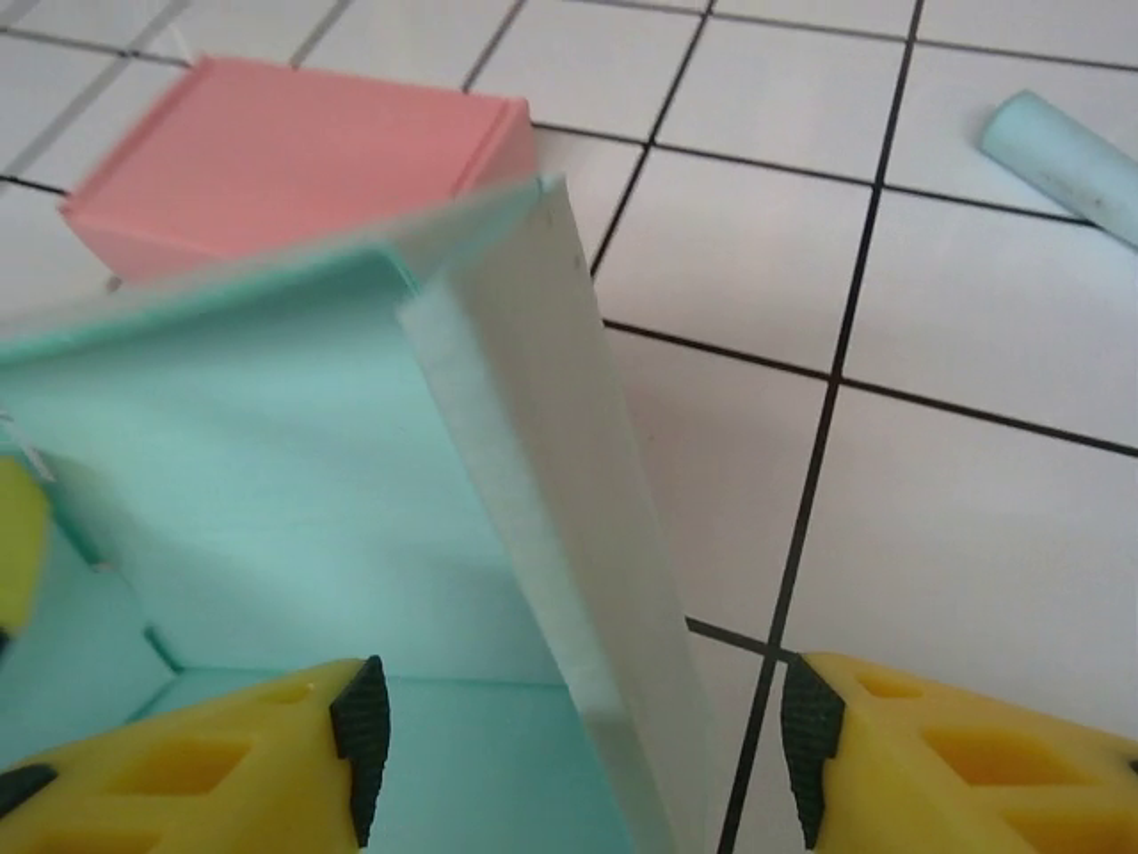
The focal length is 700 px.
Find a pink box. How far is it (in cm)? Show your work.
Pixel: (258, 155)
Edges: (74, 195), (469, 96)
Apparent size = sqrt((469 - 74)**2 + (195 - 96)**2) = 407 px
Actual size ~ 15.7 cm
Depth = focal length * actual size / apparent size = 700 * 15.7 / 407 = 27.0 cm
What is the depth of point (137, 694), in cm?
17.7
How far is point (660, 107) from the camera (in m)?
0.326
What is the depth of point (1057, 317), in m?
0.254
